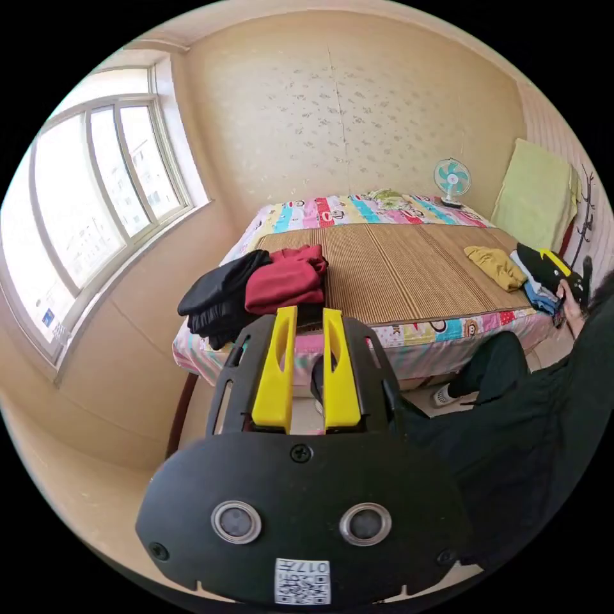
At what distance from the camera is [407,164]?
1146 mm

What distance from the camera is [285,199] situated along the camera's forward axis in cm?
153.0

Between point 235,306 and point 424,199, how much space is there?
179.9 centimetres

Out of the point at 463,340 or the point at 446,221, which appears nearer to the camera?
the point at 463,340

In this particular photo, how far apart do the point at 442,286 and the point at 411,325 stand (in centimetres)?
24.0

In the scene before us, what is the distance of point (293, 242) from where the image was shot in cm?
91.4

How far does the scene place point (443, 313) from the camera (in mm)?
467

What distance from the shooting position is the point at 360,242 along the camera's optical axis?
822mm

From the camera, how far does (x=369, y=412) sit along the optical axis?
6.3cm

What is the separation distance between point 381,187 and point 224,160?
1.498 metres

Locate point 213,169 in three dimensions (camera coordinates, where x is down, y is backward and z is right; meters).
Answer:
(-1.401, -1.264, -0.946)

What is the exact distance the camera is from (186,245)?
1148mm

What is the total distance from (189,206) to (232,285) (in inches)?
58.00

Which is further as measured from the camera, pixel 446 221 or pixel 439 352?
pixel 446 221

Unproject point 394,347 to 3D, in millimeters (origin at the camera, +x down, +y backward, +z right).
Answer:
(94, -462, 233)

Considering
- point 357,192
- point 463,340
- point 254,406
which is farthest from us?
point 357,192

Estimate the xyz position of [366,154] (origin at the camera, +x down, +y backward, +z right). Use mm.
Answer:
(-1373, -1154, 481)

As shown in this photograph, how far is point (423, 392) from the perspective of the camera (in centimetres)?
79.0

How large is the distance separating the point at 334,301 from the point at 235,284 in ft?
0.999

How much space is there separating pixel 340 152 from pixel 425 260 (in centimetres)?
128.6

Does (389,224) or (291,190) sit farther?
(291,190)

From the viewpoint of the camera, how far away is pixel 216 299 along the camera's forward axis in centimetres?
43.1

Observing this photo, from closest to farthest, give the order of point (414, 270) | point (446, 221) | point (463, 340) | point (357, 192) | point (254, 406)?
1. point (254, 406)
2. point (463, 340)
3. point (414, 270)
4. point (446, 221)
5. point (357, 192)
